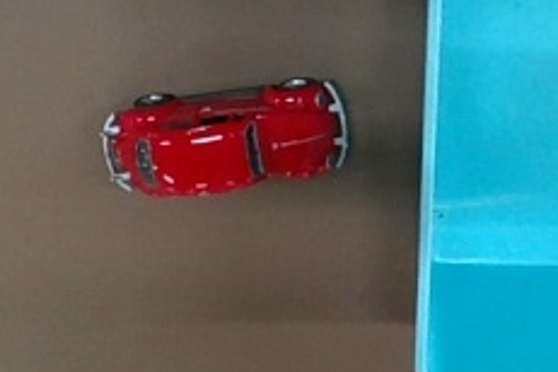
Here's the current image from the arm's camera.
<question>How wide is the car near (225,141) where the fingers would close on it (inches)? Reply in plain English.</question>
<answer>roughly 1.8 inches</answer>
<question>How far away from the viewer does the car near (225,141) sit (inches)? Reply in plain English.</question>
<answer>Its depth is about 16.8 inches.</answer>
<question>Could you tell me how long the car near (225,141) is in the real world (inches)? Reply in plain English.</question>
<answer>4.6 inches.</answer>
